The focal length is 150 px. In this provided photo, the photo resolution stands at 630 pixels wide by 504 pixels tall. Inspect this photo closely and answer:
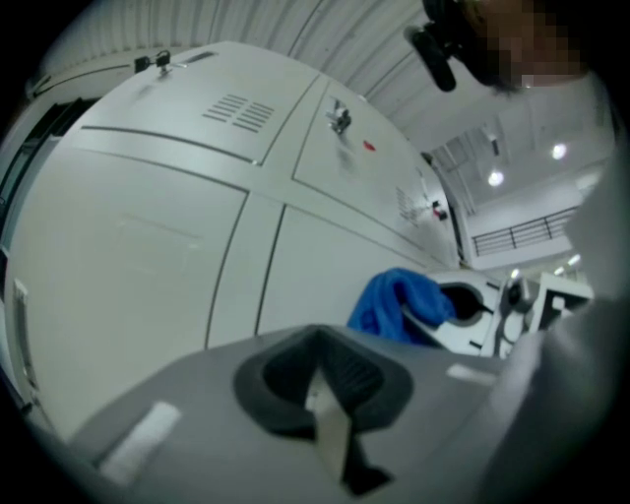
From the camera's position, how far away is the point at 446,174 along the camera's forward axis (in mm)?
2963

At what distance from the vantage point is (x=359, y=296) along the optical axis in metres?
0.140

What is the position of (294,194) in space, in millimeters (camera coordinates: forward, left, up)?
(129, 20, 52)

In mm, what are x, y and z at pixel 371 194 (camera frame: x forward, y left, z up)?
(190, -76, 79)

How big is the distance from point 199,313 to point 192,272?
27mm

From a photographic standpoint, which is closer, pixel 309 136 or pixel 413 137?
pixel 309 136

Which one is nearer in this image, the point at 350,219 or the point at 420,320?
the point at 420,320

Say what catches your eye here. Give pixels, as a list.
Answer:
- cloth (400, 299)

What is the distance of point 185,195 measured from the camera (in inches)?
3.29

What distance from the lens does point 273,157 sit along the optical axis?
12.7cm

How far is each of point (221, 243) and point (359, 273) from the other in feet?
0.411

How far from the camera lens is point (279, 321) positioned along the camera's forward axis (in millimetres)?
100

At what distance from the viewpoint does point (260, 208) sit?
0.111m

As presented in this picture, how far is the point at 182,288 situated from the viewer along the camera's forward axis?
74mm

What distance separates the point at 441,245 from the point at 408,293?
315mm

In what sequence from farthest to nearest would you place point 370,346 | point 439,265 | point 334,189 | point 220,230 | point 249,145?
point 439,265
point 334,189
point 249,145
point 220,230
point 370,346

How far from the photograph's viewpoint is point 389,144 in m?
0.289

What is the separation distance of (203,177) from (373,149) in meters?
0.275
